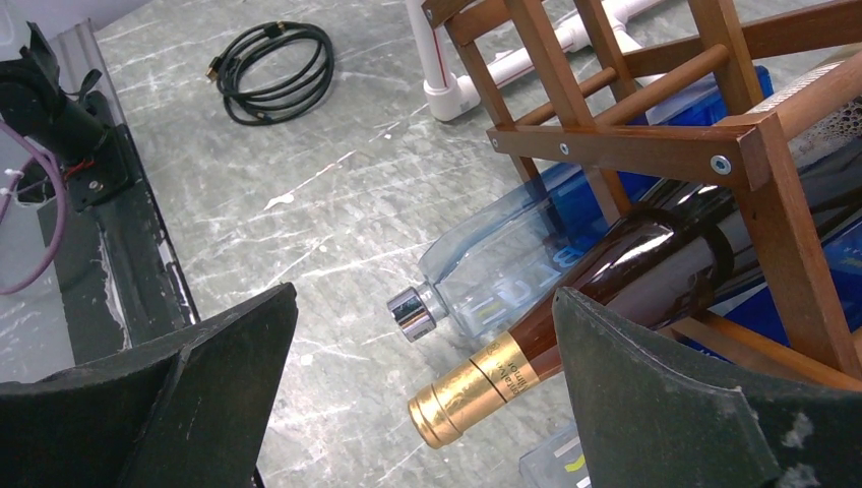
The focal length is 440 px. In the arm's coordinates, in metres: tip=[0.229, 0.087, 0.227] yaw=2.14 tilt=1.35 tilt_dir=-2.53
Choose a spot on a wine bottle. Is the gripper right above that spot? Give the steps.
Wine bottle: pixel (672, 261)
Where the gripper would land: (482, 394)
Gap right in the picture ≈ 0.105 m
Gap up in the picture ≈ 0.035 m
Picture right, in the arm's axes = (cos(yaw), sin(yaw)) = (cos(2.14), sin(2.14)) = (-0.539, 0.842)
Picture up, in the arm's axes = (-sin(yaw), cos(yaw)) = (-0.842, -0.539)
Move = gap right * picture right + gap up * picture up = 0.105 * (-0.539, 0.842) + 0.035 * (-0.842, -0.539) = (-0.086, 0.070) m
Target = tip + move = (0.229, 0.087) + (-0.086, 0.070) = (0.143, 0.157) m
Distance to move = sqrt((-0.086)^2 + 0.070^2) = 0.111 m
Lined up (within 0.02 m)? 0.111 >= 0.02, so no
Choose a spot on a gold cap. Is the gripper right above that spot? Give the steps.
Gold cap: pixel (492, 376)
Where the gripper would land: (482, 394)
Gap right in the picture ≈ 0.018 m
Gap up in the picture ≈ -0.013 m (measured parallel to the ground, though from here the point appears above the landing spot)
Picture right, in the arm's axes = (cos(yaw), sin(yaw)) = (cos(2.14), sin(2.14)) = (-0.539, 0.842)
Picture up, in the arm's axes = (-sin(yaw), cos(yaw)) = (-0.842, -0.539)
Move = gap right * picture right + gap up * picture up = 0.018 * (-0.539, 0.842) + (-0.013) * (-0.842, -0.539) = (0.001, 0.022) m
Target = tip + move = (0.229, 0.087) + (0.001, 0.022) = (0.230, 0.109) m
Distance to move = sqrt(0.001^2 + 0.022^2) = 0.022 m
Lined up (within 0.02 m)? 0.022 >= 0.02, so no
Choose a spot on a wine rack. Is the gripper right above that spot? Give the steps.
Wine rack: pixel (737, 158)
Where the gripper would land: (482, 394)
Gap right in the picture ≈ 0.107 m
Gap up in the picture ≈ 0.039 m
Picture right, in the arm's axes = (cos(yaw), sin(yaw)) = (cos(2.14), sin(2.14)) = (-0.539, 0.842)
Picture up, in the arm's axes = (-sin(yaw), cos(yaw)) = (-0.842, -0.539)
Move = gap right * picture right + gap up * picture up = 0.107 * (-0.539, 0.842) + 0.039 * (-0.842, -0.539) = (-0.091, 0.069) m
Target = tip + move = (0.229, 0.087) + (-0.091, 0.069) = (0.138, 0.156) m
Distance to move = sqrt((-0.091)^2 + 0.069^2) = 0.114 m
Lined up (within 0.02 m)? 0.114 >= 0.02, so no
